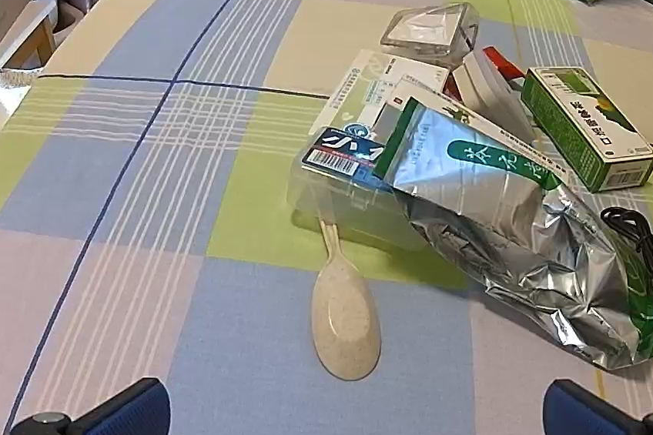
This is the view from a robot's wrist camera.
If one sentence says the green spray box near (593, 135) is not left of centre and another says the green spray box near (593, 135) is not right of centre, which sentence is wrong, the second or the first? The second
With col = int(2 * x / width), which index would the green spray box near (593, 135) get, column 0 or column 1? Column 1
